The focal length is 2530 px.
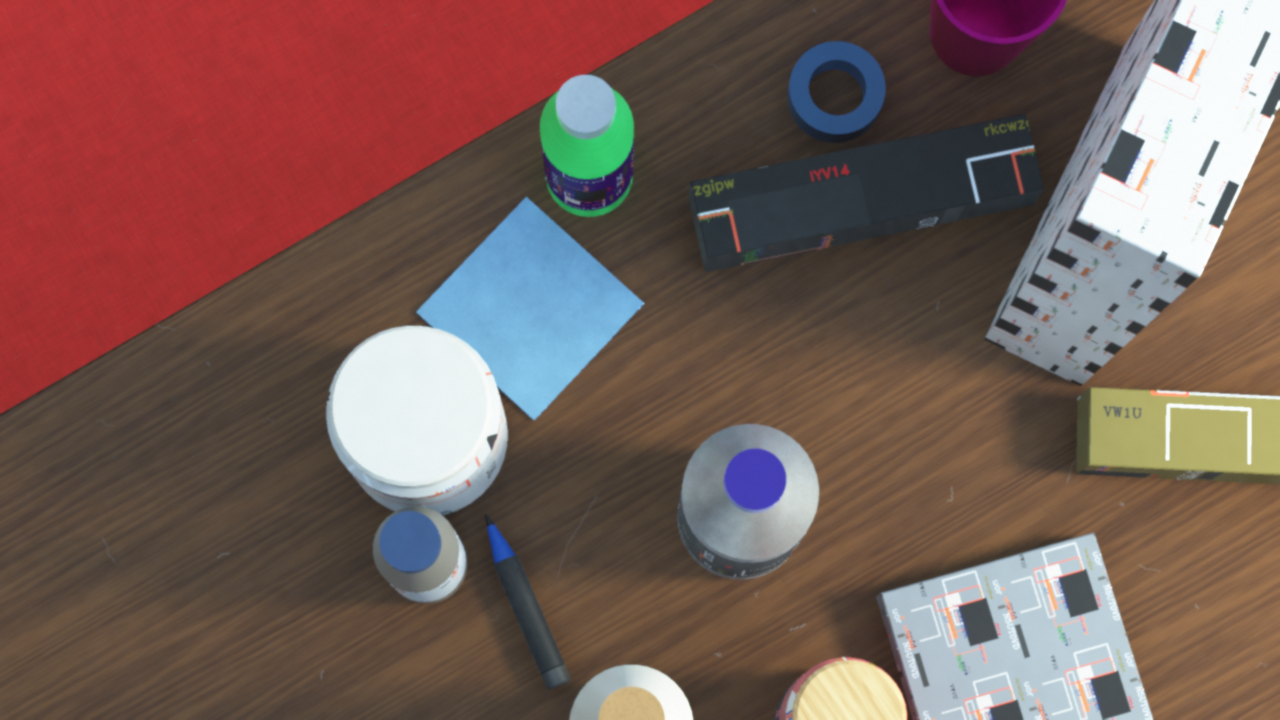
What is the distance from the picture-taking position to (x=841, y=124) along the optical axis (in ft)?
4.574

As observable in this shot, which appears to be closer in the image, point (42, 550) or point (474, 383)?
point (474, 383)

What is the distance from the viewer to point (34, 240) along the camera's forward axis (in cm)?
226.4

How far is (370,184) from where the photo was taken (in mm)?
2275

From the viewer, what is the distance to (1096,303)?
1220mm

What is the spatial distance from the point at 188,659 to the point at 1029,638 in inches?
17.72

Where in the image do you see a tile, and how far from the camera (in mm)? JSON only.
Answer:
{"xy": [531, 307], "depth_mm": 1391}

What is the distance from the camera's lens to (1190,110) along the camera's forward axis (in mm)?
1115

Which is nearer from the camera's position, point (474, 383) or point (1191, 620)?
point (474, 383)

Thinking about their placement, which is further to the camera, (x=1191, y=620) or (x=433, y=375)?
(x=1191, y=620)

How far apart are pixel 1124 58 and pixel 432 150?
3.374 ft

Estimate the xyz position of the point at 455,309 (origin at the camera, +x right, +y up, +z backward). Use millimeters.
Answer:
(-102, 28, -1391)

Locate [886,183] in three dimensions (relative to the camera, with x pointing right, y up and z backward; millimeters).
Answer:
(134, 96, -1369)

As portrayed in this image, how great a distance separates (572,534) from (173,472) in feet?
0.722

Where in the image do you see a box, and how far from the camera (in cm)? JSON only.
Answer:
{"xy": [1145, 183], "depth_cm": 110.9}

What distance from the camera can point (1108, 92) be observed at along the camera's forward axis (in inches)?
53.15

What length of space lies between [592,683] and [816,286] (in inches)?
11.57

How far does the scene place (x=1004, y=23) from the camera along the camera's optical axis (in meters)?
1.421

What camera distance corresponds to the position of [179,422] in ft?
4.532
